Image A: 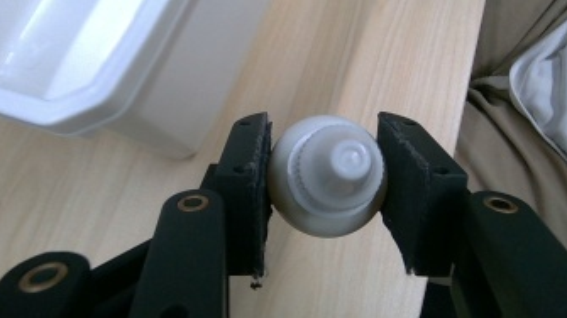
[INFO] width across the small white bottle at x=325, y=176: 0.029 m
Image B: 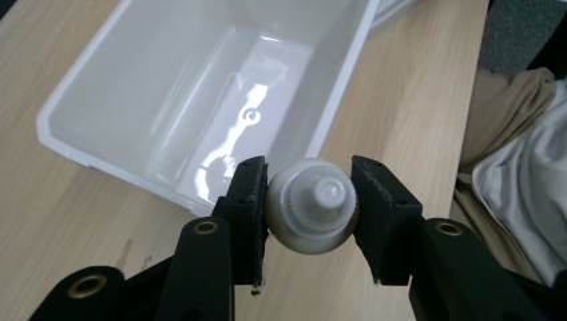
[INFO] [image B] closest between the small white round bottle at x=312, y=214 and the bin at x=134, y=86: the small white round bottle
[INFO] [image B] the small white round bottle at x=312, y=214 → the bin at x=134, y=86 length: 0.243 m
